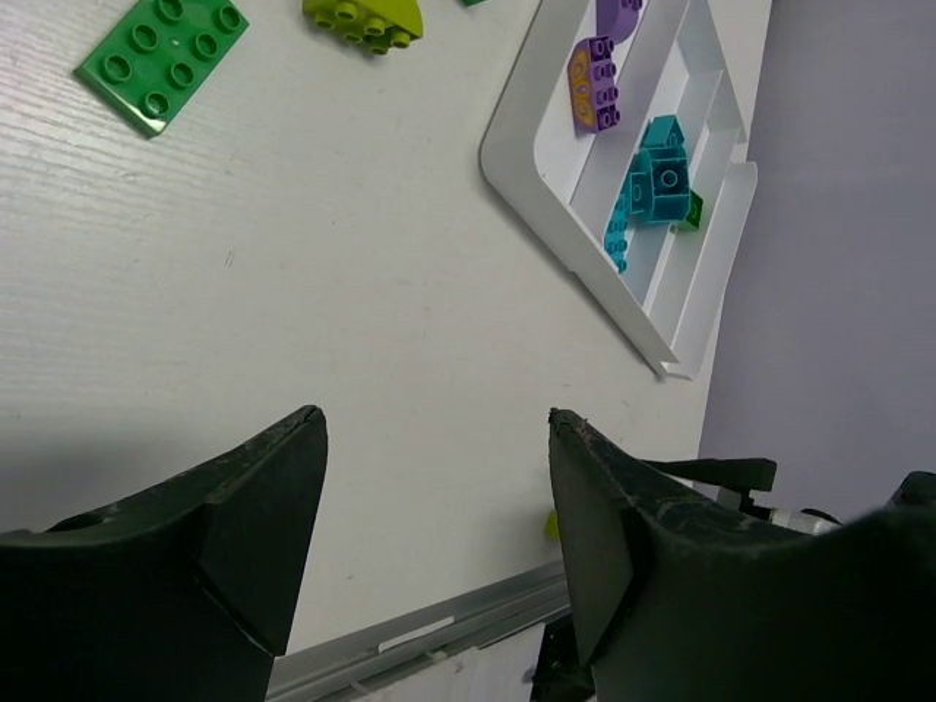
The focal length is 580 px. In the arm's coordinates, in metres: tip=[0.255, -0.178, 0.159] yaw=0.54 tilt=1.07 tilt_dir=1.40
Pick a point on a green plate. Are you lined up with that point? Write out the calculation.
Green plate: at (163, 59)
Spot straight below the gripper: (184, 360)
Offset right in the picture: about -0.006 m
Offset up in the picture: about 0.117 m
Picture right, in the arm's axes = (cos(yaw), sin(yaw)) = (cos(0.54), sin(0.54)) = (0.858, 0.514)
Picture up, in the arm's axes = (-sin(yaw), cos(yaw)) = (-0.514, 0.858)
Move = offset right * picture right + offset up * picture up = -0.006 * (0.858, 0.514) + 0.117 * (-0.514, 0.858) = (-0.065, 0.097) m
Target = tip + move = (0.255, -0.178) + (-0.065, 0.097) = (0.190, -0.081) m
Distance to move = sqrt((-0.065)^2 + 0.097^2) = 0.117 m
Lined up (within 0.02 m)? 0.117 >= 0.02, so no
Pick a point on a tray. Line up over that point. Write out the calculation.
Tray: at (512, 163)
Spot straight below the gripper: (184, 360)
Offset right in the picture: about 0.185 m
Offset up in the picture: about 0.101 m
Picture right, in the arm's axes = (cos(yaw), sin(yaw)) = (cos(0.54), sin(0.54)) = (0.858, 0.514)
Picture up, in the arm's axes = (-sin(yaw), cos(yaw)) = (-0.514, 0.858)
Move = offset right * picture right + offset up * picture up = 0.185 * (0.858, 0.514) + 0.101 * (-0.514, 0.858) = (0.107, 0.182) m
Target = tip + move = (0.255, -0.178) + (0.107, 0.182) = (0.362, 0.004) m
Distance to move = sqrt(0.107^2 + 0.182^2) = 0.211 m
Already lined up (within 0.02 m)? 0.211 >= 0.02, so no
